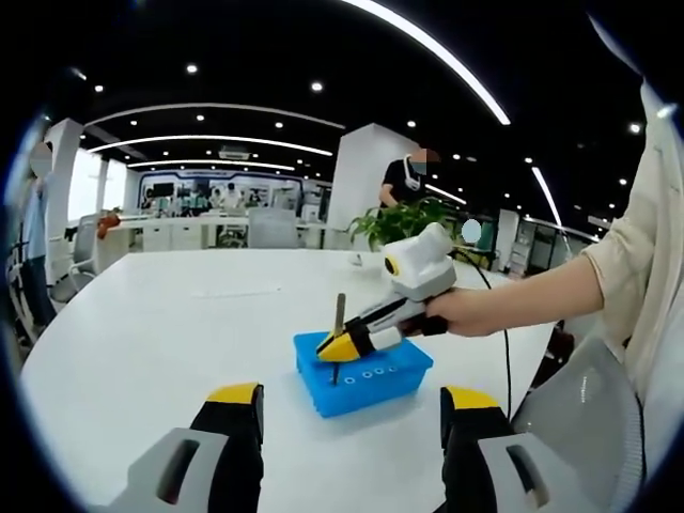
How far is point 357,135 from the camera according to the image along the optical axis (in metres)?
3.006

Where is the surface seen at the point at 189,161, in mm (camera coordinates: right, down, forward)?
(-3722, -2626, 3548)

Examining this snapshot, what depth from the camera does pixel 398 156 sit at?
297.6 cm

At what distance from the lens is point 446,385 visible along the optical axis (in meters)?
0.308

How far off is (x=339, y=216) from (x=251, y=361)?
10.533 ft

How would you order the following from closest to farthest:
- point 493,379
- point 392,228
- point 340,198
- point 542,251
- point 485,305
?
point 485,305 → point 493,379 → point 392,228 → point 340,198 → point 542,251

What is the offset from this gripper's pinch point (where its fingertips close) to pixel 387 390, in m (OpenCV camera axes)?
(0.037, 0.083, 0.143)

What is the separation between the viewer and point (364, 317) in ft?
0.904

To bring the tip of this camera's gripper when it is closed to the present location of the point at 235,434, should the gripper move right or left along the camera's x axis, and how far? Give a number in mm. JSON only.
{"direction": "left", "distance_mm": 45}

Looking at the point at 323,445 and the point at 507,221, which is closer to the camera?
the point at 323,445

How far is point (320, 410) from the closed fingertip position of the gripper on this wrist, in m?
0.149

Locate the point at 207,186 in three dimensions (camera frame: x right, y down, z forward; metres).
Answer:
(-3.257, -2.037, 3.912)

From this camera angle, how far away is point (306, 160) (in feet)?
15.140

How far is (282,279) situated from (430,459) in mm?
615

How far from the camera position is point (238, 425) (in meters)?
0.062

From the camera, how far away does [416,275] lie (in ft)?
0.751

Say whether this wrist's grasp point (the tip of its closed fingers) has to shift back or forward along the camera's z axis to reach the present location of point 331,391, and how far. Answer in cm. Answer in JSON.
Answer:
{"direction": "forward", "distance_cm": 9.9}

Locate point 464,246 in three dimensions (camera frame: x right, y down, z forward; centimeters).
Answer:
(94.2, -27.7, 177.4)

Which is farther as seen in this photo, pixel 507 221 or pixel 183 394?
pixel 507 221

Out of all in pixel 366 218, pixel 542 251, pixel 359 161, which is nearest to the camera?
pixel 366 218

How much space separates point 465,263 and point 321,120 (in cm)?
314.9

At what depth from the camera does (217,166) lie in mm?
3915

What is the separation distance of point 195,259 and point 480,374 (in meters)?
0.979

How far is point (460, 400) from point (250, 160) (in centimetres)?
552.5

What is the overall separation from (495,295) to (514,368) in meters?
0.275

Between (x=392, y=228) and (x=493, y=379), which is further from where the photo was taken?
(x=392, y=228)

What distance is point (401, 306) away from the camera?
0.250 meters
